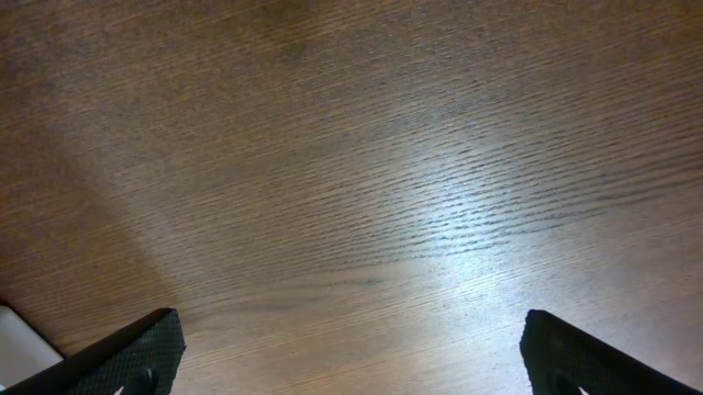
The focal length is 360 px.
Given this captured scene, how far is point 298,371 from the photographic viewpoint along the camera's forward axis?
23.5 centimetres

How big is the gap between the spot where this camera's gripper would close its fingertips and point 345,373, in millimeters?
169

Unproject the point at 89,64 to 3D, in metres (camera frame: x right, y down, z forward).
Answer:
(-0.096, -0.049, 0.131)

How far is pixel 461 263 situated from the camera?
20.2cm

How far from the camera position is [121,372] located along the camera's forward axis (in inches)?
2.81

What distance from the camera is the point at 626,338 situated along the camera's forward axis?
0.259 m

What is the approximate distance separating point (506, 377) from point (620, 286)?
0.104 meters

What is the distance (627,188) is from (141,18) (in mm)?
239

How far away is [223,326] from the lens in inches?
8.11

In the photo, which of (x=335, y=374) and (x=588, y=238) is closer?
(x=588, y=238)

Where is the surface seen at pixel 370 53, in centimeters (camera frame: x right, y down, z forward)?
(0.9, -5.6, 14.0)

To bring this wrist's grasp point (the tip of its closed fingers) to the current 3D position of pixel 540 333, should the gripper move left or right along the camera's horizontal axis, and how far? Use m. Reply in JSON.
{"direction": "right", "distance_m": 0.047}

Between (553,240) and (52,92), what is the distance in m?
0.247

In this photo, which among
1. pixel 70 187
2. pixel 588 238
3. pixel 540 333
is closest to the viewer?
pixel 540 333

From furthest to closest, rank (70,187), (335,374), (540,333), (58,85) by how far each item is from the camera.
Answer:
(335,374), (70,187), (58,85), (540,333)

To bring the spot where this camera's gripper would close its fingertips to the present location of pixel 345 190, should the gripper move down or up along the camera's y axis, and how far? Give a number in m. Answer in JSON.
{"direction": "up", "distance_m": 0.038}

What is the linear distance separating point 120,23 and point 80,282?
0.429ft

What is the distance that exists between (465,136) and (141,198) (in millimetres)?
150

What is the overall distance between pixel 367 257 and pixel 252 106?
9.7cm

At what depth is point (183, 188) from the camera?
160 mm

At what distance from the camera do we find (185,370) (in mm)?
222

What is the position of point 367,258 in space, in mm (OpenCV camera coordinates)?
(10, 34, 192)

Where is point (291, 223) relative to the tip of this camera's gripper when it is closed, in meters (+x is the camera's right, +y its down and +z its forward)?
(-0.028, -0.021, 0.081)

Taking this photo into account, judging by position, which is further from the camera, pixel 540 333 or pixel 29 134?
pixel 29 134

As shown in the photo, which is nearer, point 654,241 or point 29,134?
point 29,134

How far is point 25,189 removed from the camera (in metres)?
0.152

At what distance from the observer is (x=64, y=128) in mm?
141
